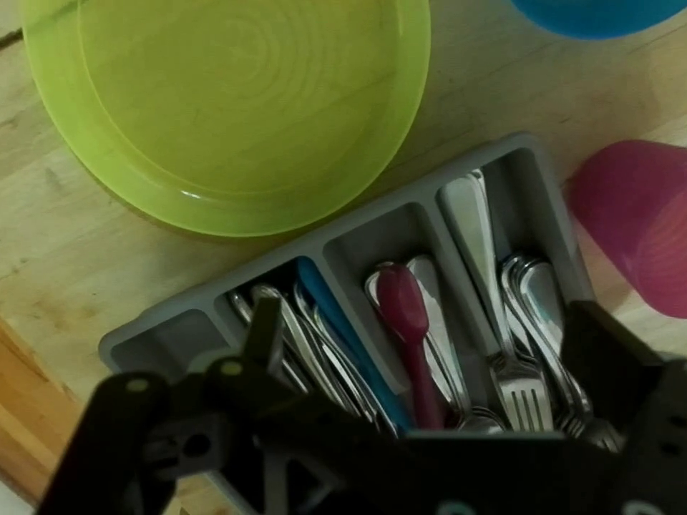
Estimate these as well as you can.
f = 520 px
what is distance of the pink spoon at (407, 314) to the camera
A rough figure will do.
31 cm

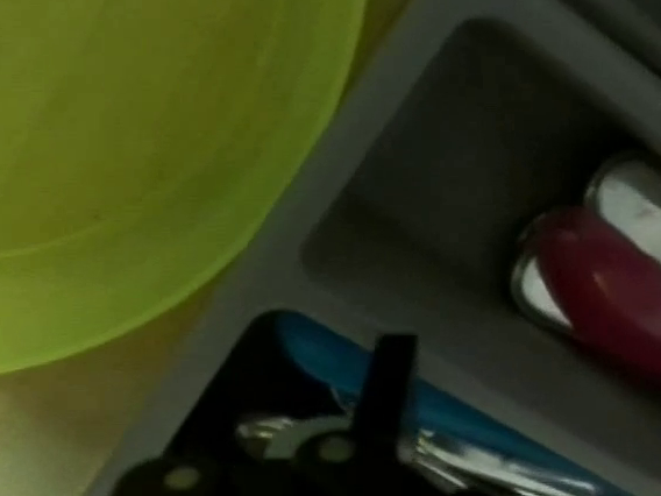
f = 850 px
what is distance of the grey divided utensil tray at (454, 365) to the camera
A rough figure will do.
16 cm

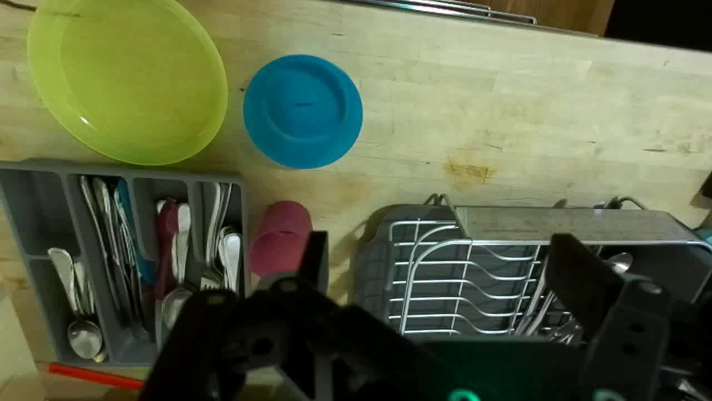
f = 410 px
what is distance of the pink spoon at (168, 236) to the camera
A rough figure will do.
49 cm

